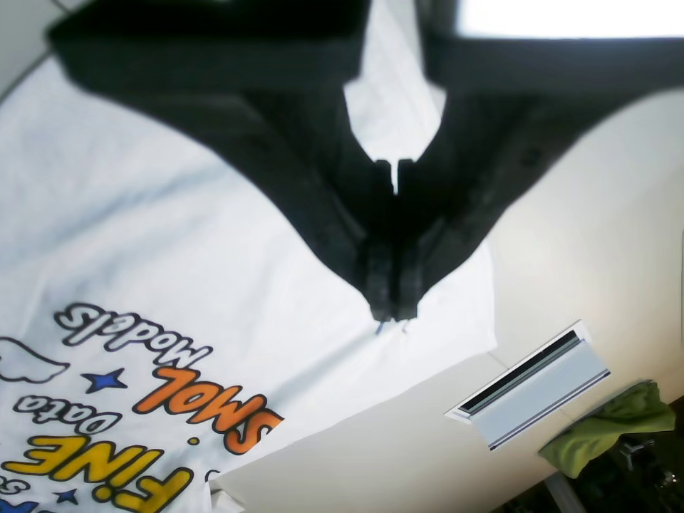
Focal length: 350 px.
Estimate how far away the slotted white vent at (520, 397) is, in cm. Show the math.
True size ~ 25.0 cm
Endpoints: (477, 428), (592, 348)
Size in pixels = sqrt((592 - 477)**2 + (428 - 348)**2) = 140 px
Depth = focal length * true size / size in pixels = 350 * 25.0 / 140 = 62.5 cm
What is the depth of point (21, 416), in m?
0.26
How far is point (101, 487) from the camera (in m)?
0.35
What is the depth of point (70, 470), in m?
0.32
